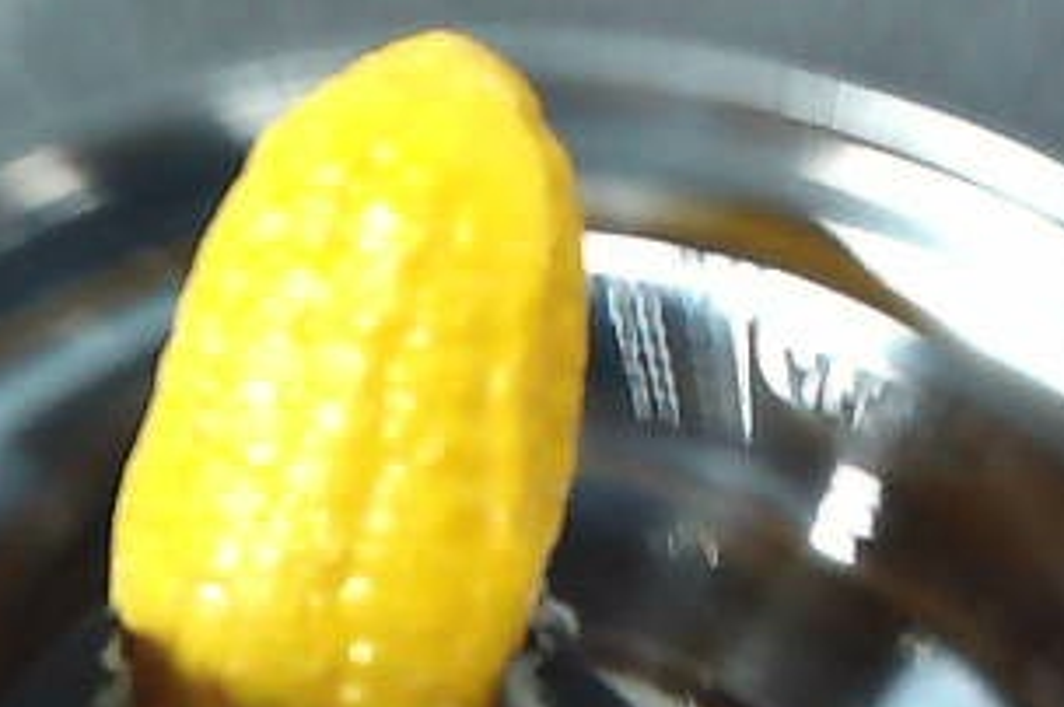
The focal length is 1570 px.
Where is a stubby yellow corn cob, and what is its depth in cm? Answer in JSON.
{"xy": [344, 456], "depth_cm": 11.3}
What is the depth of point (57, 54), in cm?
37.7
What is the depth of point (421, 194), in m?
0.114
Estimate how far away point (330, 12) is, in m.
0.360
